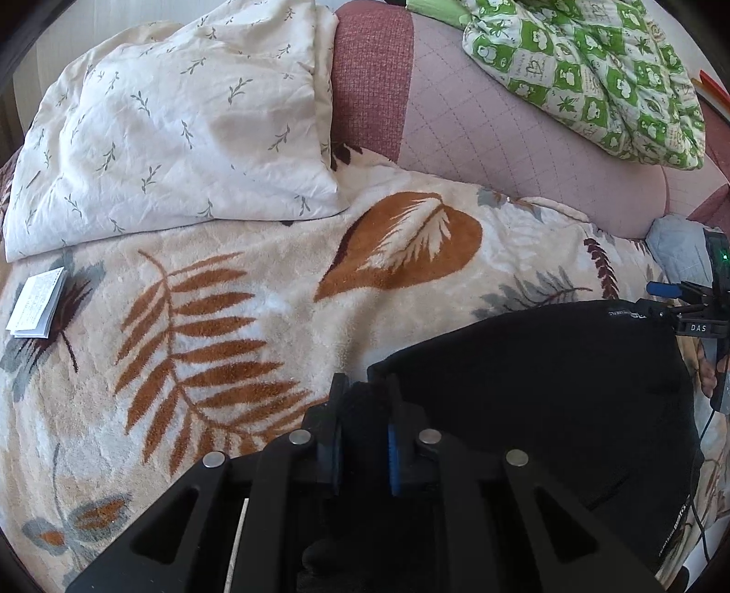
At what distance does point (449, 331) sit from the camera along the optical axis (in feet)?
0.603

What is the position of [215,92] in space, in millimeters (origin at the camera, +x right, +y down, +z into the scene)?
(-107, -149, 143)

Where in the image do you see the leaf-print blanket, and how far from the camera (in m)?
(255, 256), 0.185 m

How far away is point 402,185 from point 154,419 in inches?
11.21

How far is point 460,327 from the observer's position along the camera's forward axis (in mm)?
187

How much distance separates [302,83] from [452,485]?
0.873 feet

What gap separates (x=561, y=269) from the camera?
0.836ft

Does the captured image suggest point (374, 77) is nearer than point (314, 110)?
No

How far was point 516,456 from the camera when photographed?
0.061 metres

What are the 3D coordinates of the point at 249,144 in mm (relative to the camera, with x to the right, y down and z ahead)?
(-84, -112, 173)

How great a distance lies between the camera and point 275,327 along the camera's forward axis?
0.527ft

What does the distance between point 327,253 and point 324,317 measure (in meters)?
0.052

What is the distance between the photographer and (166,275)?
0.528 ft

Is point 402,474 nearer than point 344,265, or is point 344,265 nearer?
point 402,474

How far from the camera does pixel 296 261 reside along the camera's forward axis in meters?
0.189

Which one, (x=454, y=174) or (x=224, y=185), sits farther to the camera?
(x=454, y=174)

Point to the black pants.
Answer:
[540,388]

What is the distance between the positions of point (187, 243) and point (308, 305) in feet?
0.345

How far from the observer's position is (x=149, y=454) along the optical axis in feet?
0.337
